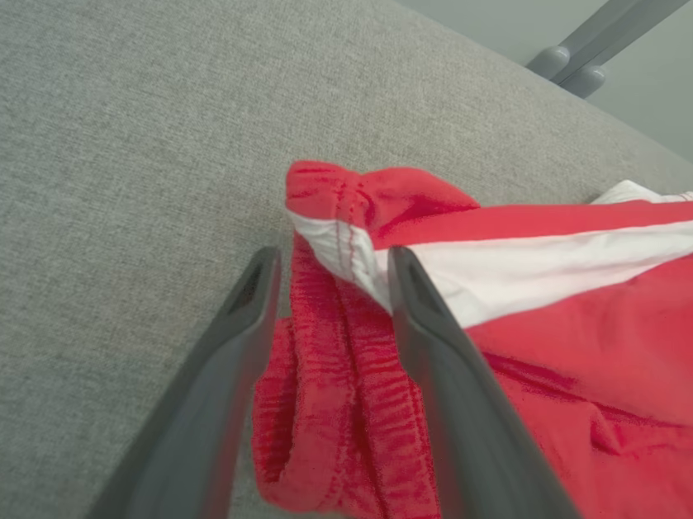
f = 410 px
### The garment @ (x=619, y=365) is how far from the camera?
16.8 cm

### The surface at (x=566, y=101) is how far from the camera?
26.4 cm

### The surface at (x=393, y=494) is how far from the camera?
11.1 cm

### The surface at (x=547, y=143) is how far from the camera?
23.7 cm

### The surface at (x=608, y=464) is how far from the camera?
16.8 cm

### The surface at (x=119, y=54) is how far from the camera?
14.8 cm

